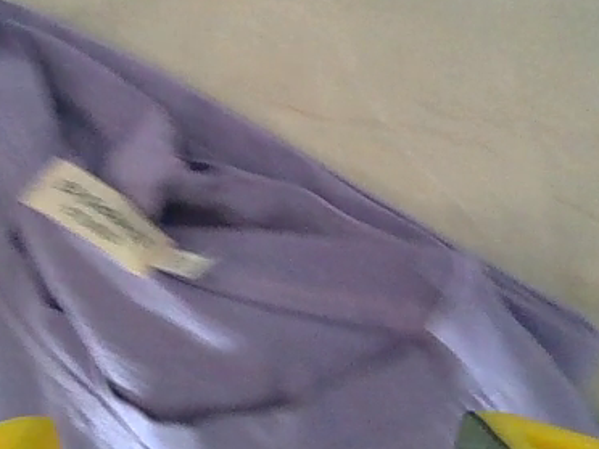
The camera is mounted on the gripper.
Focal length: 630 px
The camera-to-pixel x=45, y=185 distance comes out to 16.3cm.
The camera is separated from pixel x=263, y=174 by 18.8cm.
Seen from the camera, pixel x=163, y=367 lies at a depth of 17.3cm.
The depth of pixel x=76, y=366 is 19.4cm.
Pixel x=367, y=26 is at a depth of 18.0cm.
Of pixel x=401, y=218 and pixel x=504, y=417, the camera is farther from pixel x=401, y=218.
